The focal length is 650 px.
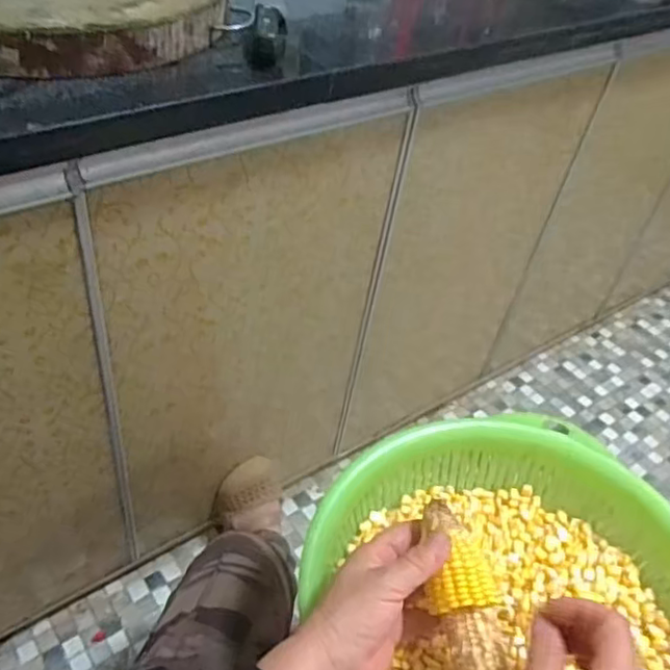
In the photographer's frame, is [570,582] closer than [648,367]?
Yes

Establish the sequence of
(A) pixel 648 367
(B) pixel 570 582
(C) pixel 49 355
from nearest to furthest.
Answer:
(B) pixel 570 582 → (C) pixel 49 355 → (A) pixel 648 367

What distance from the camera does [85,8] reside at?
1.814ft

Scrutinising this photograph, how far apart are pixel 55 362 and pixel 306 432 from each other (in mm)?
516

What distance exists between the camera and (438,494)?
1.981 ft

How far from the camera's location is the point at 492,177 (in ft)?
3.13

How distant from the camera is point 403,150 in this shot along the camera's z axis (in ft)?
2.59

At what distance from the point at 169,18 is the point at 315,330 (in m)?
0.47

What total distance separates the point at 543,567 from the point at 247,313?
0.45m

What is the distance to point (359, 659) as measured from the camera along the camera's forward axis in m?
0.41

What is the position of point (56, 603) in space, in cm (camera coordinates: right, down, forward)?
(-44.0, 42.5, 99.7)

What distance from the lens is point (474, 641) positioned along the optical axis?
437 mm

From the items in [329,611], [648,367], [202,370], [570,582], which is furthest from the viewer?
[648,367]

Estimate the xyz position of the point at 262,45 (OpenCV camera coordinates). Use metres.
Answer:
(-0.064, -0.254, 0.578)

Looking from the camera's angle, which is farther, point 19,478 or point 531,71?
point 531,71

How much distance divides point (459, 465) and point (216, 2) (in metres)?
0.48

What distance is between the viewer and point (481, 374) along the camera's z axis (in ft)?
4.55

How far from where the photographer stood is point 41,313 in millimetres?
614

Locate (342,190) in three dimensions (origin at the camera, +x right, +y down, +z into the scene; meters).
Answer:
(0.008, -0.169, 0.775)

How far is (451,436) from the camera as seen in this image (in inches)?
23.16

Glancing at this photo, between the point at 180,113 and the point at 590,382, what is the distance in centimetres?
122.1

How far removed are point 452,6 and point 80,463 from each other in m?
0.91

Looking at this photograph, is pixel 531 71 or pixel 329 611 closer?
pixel 329 611
